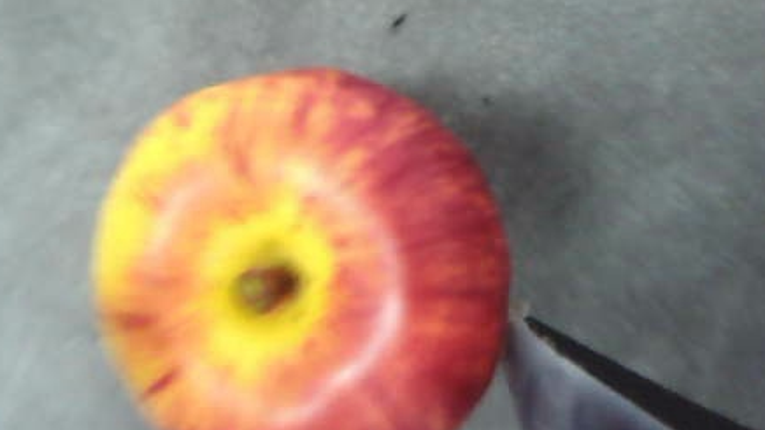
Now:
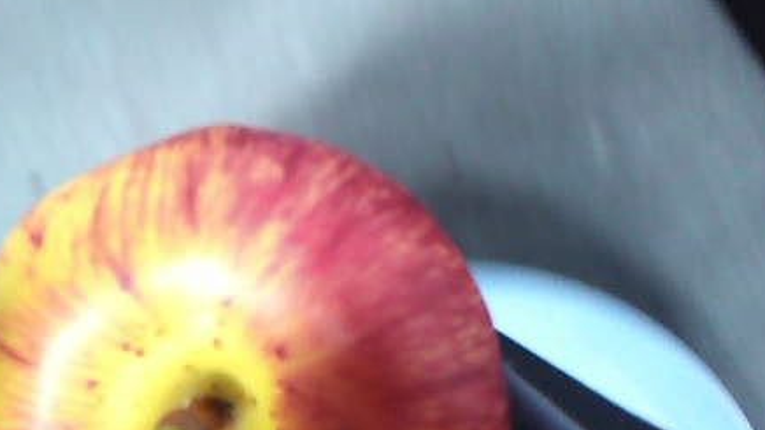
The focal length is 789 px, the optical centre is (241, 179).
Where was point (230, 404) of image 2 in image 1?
moved
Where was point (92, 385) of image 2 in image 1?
moved
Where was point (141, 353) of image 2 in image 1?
moved
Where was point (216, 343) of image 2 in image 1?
moved
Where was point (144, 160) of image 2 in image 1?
moved
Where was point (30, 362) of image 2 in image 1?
moved
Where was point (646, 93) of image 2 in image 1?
out of view
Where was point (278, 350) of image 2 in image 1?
moved
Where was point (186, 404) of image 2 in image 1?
moved
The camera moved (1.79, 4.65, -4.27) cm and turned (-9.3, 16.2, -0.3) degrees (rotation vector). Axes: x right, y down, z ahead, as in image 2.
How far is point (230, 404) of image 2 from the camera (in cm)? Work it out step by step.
Match in image 1: it moved, so can't triangulate
Estimated depth ≈ 8.4 cm
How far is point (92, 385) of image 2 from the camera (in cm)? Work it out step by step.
Match in image 1: it moved, so can't triangulate
Estimated depth ≈ 8.4 cm
